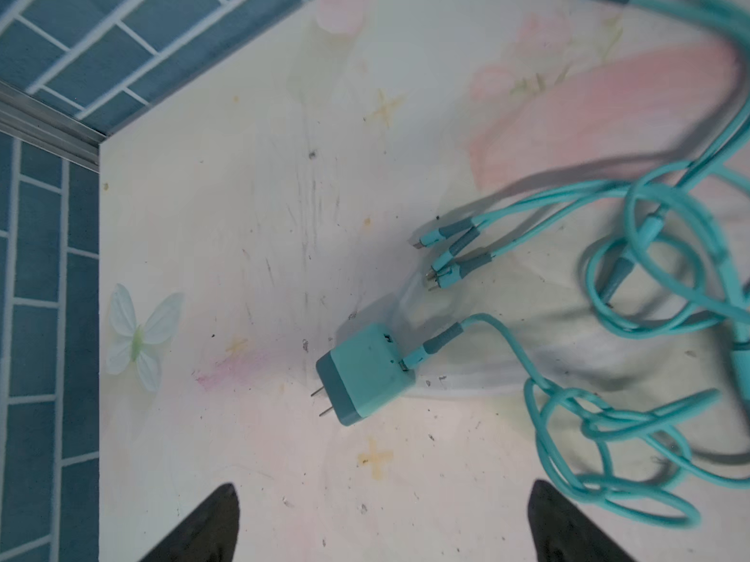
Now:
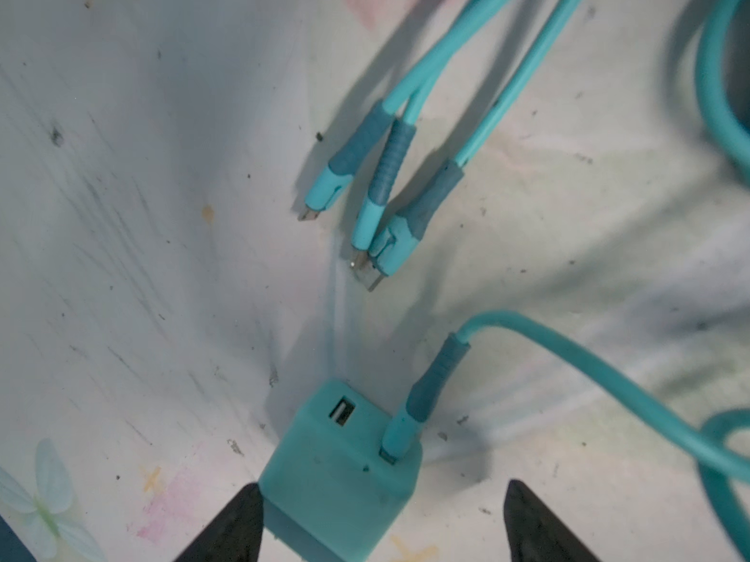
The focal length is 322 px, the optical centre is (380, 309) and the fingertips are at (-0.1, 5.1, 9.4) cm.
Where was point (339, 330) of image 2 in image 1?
[402, 305]
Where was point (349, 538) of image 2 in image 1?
[365, 394]
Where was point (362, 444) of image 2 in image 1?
[392, 353]
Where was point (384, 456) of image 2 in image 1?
[401, 365]
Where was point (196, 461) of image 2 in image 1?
[274, 344]
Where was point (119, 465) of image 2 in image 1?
[220, 328]
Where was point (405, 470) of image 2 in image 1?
[408, 377]
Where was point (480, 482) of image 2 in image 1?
[436, 418]
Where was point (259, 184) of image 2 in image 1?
[400, 222]
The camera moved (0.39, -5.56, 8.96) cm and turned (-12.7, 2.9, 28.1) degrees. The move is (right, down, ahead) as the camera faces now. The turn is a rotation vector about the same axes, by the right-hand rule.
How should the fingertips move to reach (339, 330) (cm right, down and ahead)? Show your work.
Same point in image 1: (402, 305)
Lens distortion: small
With the camera's turn undone = (402, 305) rotated by (12.7, -2.9, -28.1) degrees = (365, 229)
Shift in y = 229 - 330 = -101 px
Pixels from centre = 229 - 309 = -80 px
Depth = (focal length · move down - pixels from centre · move ahead) / shift = (322 · (-5.56) - (-80) · 8.96) / (-101) = (-1790.32 - (-716.8)) / (-101) = -1073.52 / (-101) = 10.6 cm
Right of the camera = (x - centre x) · depth / focal length = (339 - 380) · 10.6 / 322 = -1.3 cm
Down from the camera = (y - centre y) · depth / focal length = (330 - 309) · 10.6 / 322 = 0.7 cm
Offset = (right, down, depth) - fingertips = (-1.3, 0.7, 10.6) - (-0.1, 5.1, 9.4) = (-1.2, -4.4, 1.2) cm
Would the fingertips close on that exact spot? no
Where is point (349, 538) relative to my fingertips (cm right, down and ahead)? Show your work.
Same point in image 1: (365, 394)
Lens distortion: small
With the camera's turn undone = (365, 394) rotated by (12.7, -2.9, -28.1) degrees = (374, 324)
Shift in y = 324 - 538 = -214 px
Pixels from centre = 324 - 309 = 15 px
Depth = (focal length · move down - pixels from centre · move ahead) / shift = (322 · (-5.56) - 15 · 8.96) / (-214) = (-1790.32 - 134.4) / (-214) = -1924.72 / (-214) = 9.0 cm
Right of the camera ≈ -0.8 cm
Down from the camera ≈ 5.9 cm
Offset = (right, down, depth) - fingertips = (-0.8, 5.9, 9.0) - (-0.1, 5.1, 9.4) = (-0.7, 0.8, -0.4) cm
Would the fingertips close on that exact spot? yes
